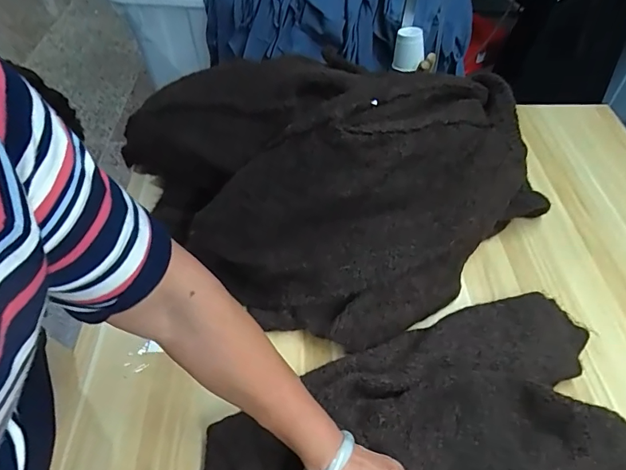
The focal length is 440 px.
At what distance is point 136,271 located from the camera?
12.40 inches

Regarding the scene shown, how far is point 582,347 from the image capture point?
0.58 metres

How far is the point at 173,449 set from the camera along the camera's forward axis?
49.5cm

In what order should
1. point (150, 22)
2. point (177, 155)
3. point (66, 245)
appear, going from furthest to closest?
point (150, 22) → point (177, 155) → point (66, 245)

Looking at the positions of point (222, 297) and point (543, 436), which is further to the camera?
point (543, 436)

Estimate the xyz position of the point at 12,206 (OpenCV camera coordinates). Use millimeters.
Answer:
(-151, -14, 224)

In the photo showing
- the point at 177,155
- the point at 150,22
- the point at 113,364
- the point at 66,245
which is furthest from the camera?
the point at 150,22

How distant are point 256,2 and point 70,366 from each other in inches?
32.52

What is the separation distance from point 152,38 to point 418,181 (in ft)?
3.17

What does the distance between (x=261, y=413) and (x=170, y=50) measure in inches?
43.88

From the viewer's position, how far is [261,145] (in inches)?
21.82

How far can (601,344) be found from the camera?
1.926ft

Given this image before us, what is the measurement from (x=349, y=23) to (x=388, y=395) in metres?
0.79

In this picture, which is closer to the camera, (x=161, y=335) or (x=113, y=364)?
(x=161, y=335)

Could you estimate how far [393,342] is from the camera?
1.870ft

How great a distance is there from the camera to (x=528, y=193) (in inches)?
27.51

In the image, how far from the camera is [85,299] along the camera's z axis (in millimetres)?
307

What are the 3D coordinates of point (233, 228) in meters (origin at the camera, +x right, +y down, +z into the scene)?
(-0.102, -0.009, 0.569)

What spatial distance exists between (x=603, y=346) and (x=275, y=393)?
47.0 cm

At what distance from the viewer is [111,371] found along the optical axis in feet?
1.82

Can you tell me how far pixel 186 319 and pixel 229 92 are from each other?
36.2cm

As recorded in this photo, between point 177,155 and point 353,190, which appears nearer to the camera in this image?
point 353,190

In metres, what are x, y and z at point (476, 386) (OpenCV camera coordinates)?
(0.191, 0.176, 0.507)
